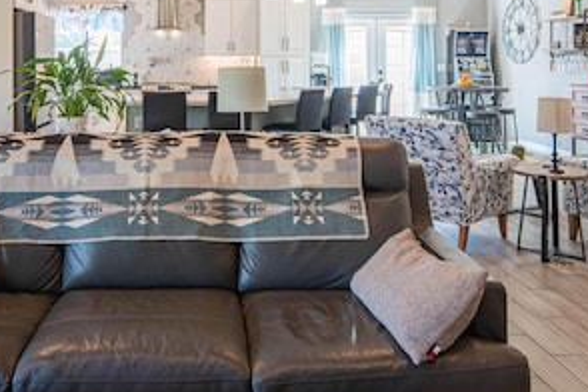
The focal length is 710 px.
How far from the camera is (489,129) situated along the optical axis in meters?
9.98

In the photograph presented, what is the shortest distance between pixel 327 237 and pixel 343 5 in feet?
28.4

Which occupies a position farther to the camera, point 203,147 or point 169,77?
point 169,77

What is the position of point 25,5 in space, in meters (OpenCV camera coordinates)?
(-2.53, -1.79, 6.35)

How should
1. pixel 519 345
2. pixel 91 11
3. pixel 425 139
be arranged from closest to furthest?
pixel 519 345, pixel 425 139, pixel 91 11

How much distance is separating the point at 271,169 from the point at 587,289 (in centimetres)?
241

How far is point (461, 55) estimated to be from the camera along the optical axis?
10.9 meters

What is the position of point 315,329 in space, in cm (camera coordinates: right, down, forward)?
(6, 40, 221)

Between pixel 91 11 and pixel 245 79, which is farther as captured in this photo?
pixel 91 11

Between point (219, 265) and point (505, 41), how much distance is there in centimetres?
915

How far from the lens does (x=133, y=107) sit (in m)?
6.32

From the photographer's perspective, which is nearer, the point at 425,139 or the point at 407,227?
the point at 407,227

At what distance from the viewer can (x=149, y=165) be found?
8.81ft

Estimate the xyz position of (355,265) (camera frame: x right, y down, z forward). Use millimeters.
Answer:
(215, 246, 2643)

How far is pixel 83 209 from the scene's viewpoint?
260 cm

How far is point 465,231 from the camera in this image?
4.99 m

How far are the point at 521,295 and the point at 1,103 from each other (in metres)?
4.53

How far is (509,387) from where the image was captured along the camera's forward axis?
207cm

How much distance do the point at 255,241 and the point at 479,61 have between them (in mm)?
9039

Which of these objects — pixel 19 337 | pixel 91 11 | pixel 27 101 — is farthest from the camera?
pixel 91 11

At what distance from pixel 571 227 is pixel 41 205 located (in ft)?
12.6

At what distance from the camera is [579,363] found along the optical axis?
323 centimetres

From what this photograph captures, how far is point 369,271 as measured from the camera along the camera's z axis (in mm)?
2472
